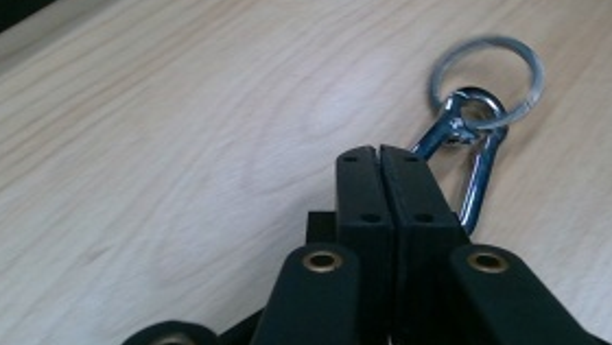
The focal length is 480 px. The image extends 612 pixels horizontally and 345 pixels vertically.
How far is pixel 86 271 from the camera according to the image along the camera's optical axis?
111 mm

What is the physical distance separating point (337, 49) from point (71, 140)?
78 millimetres

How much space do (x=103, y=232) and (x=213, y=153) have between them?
0.105ft

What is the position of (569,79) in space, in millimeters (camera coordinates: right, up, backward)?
(78, 28, -136)

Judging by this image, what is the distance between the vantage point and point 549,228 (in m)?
0.114

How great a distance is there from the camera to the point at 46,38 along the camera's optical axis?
0.143 meters

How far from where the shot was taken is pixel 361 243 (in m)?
0.074

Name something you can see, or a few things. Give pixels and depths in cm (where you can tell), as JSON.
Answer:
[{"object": "ring", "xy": [488, 81]}, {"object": "clip", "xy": [466, 160], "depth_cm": 12.3}]

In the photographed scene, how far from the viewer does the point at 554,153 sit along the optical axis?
124 mm

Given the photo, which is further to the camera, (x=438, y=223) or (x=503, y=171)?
(x=503, y=171)

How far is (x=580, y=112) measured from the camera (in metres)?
0.130

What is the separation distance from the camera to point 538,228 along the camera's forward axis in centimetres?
11.4

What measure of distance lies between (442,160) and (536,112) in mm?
33

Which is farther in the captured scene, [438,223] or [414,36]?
[414,36]

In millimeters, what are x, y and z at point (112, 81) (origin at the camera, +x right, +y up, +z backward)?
(-54, 26, -136)

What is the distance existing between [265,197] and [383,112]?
4.1cm

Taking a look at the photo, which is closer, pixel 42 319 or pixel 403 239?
pixel 403 239

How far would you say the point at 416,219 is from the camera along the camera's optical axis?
0.074m
